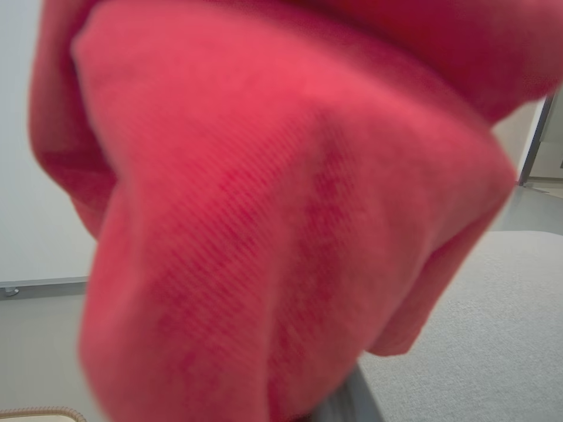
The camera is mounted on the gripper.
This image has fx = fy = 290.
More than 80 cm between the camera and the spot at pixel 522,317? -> no
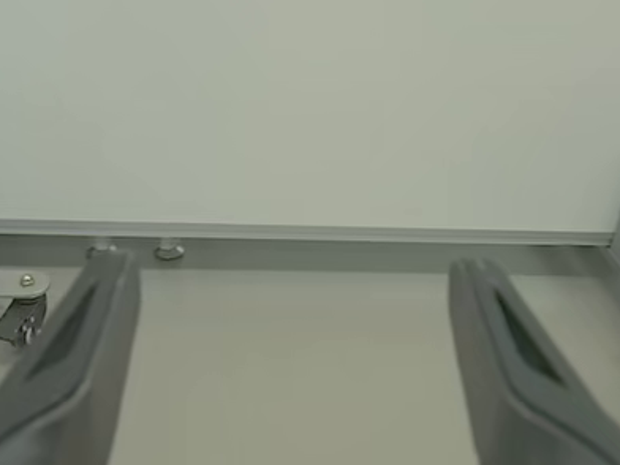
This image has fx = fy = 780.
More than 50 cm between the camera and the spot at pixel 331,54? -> yes
